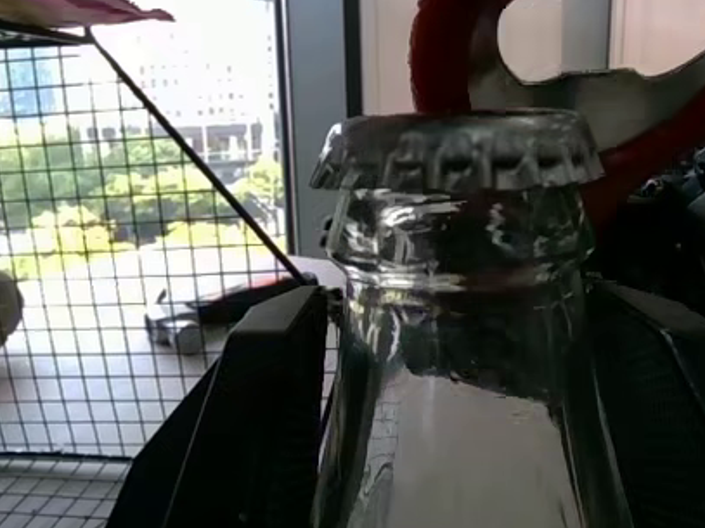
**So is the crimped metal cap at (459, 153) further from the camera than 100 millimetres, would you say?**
No

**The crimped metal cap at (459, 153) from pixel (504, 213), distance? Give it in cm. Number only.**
0.8

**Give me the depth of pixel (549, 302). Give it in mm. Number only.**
79

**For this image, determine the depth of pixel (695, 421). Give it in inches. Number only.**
2.5

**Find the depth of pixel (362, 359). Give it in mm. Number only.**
85

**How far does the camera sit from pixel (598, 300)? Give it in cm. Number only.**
9.1

